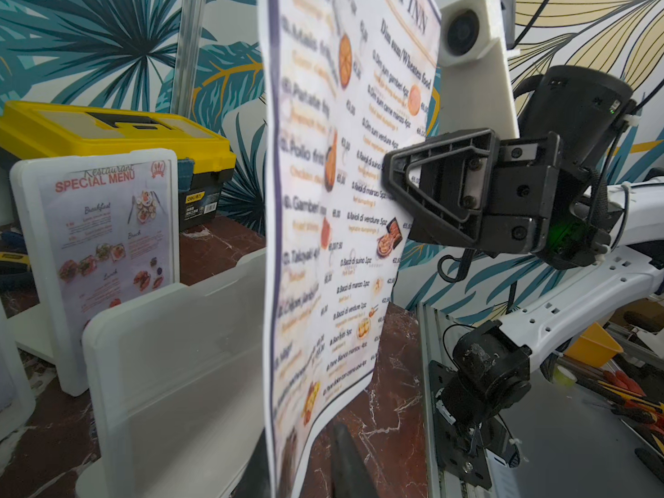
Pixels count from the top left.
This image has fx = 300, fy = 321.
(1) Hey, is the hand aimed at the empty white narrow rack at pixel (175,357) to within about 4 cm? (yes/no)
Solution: no
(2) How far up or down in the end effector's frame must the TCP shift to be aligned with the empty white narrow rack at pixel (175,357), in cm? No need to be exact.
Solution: 4 down
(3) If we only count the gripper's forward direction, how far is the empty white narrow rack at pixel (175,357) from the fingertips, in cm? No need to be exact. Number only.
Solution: 8
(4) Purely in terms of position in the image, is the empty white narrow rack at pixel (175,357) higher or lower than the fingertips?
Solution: higher
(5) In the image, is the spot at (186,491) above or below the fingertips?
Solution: below
